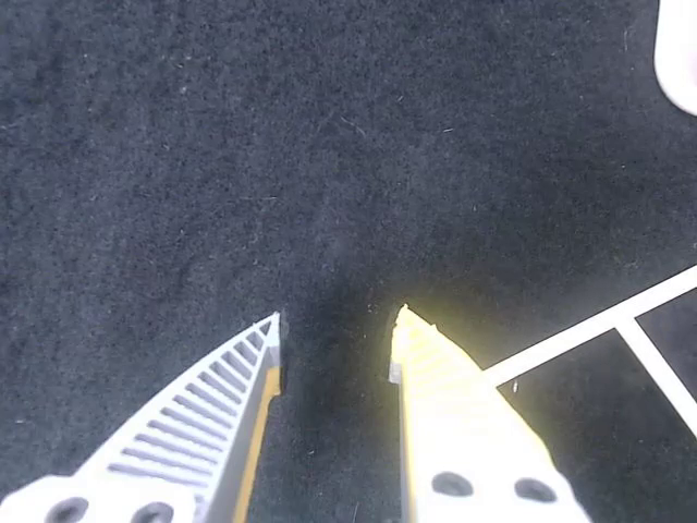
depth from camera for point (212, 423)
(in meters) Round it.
0.09
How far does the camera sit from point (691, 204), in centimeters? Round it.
16
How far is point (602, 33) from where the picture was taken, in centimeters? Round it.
17
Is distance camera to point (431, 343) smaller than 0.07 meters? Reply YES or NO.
NO.
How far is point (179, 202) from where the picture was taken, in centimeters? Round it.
15
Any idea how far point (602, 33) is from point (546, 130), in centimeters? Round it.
4
